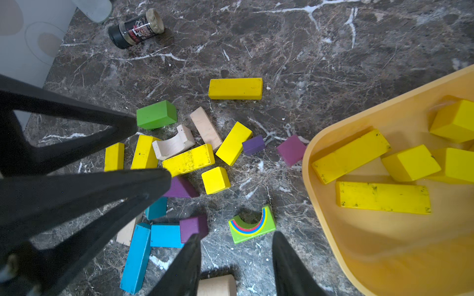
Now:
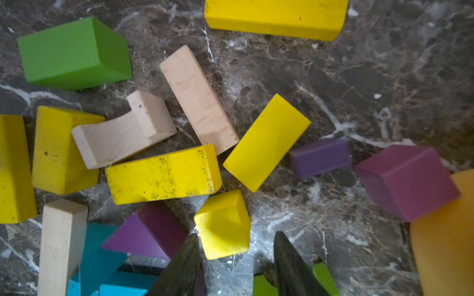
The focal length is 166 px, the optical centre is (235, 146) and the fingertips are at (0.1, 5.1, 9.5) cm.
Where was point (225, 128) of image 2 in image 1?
[216, 137]
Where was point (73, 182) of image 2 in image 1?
[149, 166]
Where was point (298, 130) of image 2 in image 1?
[247, 135]
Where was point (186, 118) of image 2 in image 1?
[200, 136]
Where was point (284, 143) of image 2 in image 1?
[241, 141]
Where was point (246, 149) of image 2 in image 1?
[225, 145]
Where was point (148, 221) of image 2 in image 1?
[181, 181]
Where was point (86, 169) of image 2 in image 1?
[156, 159]
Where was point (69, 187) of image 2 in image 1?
[147, 168]
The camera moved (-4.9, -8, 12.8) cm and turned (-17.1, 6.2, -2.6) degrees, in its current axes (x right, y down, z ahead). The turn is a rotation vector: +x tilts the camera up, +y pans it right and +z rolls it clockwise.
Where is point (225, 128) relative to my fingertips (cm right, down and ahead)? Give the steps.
In image 1: (216, 137)
Lens distortion: small
Corrected for the turn = (216, 137) rotated by (17.1, -6.2, 2.6) degrees = (197, 83)
Parallax in y = 83 - 128 = -45 px
Pixels from centre = 83 - 146 = -63 px
Depth = (focal length × move down - pixels from centre × move ahead) / parallax = (166 × (-8) - (-63) × 12.8) / (-45) = (-1328 - (-806.4)) / (-45) = -521.6 / (-45) = 11.6 cm
Right of the camera = (x - centre x) × depth / focal length = (225 - 235) × 11.6 / 166 = -0.7 cm
Down from the camera = (y - centre y) × depth / focal length = (128 - 146) × 11.6 / 166 = -1.3 cm
From the fingertips = (right, down, depth) - fingertips = (-0.7, -1.3, 11.6) - (0.1, 5.1, 9.5) = (-0.8, -6.4, 2.1) cm
Between the fingers? no
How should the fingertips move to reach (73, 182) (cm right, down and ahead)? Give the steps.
In image 1: (149, 166)
Lens distortion: small
Corrected for the turn = (149, 166) rotated by (17.1, -6.2, 2.6) degrees = (124, 111)
Parallax in y = 111 - 182 = -71 px
Pixels from centre = 111 - 146 = -35 px
Depth = (focal length × move down - pixels from centre × move ahead) / parallax = (166 × (-8) - (-35) × 12.8) / (-71) = (-1328 - (-448)) / (-71) = -880 / (-71) = 12.4 cm
Right of the camera ≈ -12.1 cm
Down from the camera ≈ 2.5 cm
From the fingertips = (right, down, depth) - fingertips = (-12.1, 2.5, 12.4) - (0.1, 5.1, 9.5) = (-12.2, -2.6, 2.9) cm
Between the fingers? no
